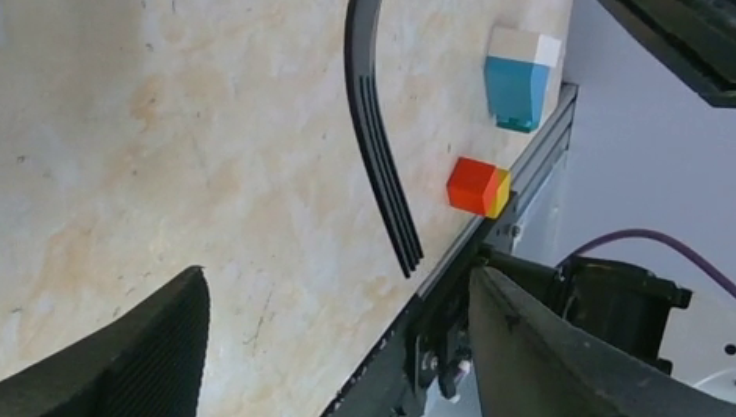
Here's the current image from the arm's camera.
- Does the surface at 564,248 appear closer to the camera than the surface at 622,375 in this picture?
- no
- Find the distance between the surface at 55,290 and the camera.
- about 17.7 cm
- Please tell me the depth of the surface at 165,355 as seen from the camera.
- about 11.1 cm
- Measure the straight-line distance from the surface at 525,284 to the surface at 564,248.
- about 36.7 cm
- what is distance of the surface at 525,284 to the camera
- about 48.8 cm
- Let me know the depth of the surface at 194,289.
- about 13.4 cm
